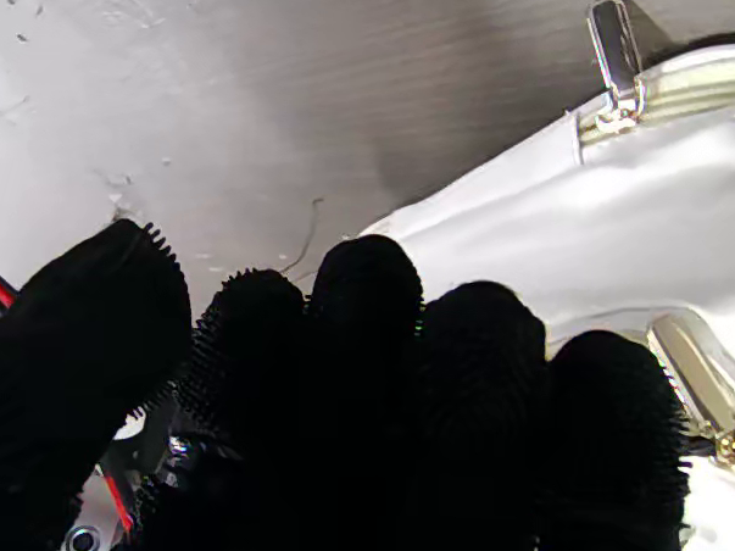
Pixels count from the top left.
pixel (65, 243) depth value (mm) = 664
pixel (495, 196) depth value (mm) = 269
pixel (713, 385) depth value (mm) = 213
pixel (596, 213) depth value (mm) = 240
